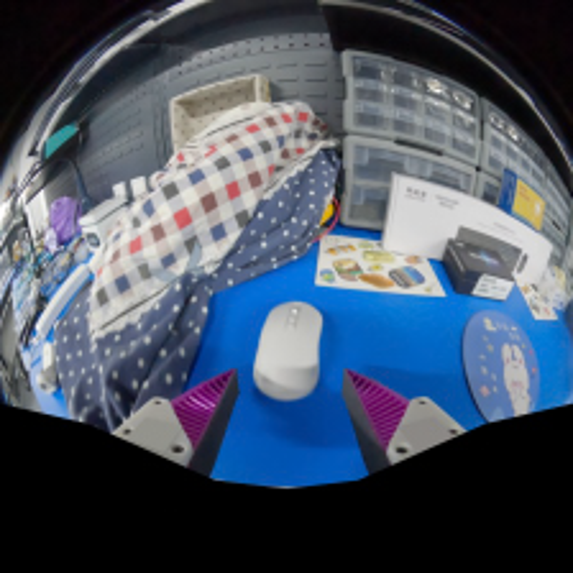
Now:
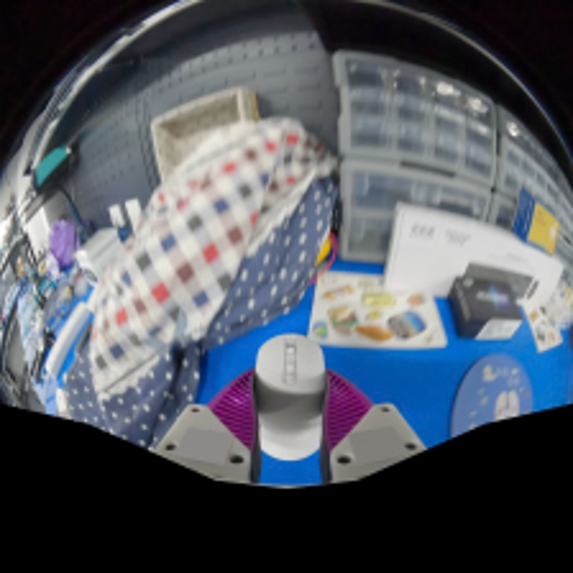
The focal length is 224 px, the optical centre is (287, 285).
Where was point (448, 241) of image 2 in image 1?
[439, 205]
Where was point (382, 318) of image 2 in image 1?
[383, 270]
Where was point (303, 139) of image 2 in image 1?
[311, 118]
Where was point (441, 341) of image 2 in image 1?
[440, 293]
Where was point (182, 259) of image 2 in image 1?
[207, 191]
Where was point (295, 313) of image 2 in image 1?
[303, 261]
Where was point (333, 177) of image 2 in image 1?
[337, 151]
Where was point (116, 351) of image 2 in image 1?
[122, 284]
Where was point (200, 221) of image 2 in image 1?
[227, 162]
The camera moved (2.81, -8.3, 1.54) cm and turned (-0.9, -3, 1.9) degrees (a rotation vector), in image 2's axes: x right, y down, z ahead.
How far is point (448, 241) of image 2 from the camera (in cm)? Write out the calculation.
Same point in image 1: (439, 205)
Lens distortion: too large to triangulate
Estimated depth ≈ 25.9 cm
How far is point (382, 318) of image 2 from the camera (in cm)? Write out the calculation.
Same point in image 1: (383, 270)
Lens distortion: too large to triangulate
Estimated depth ≈ 30.9 cm
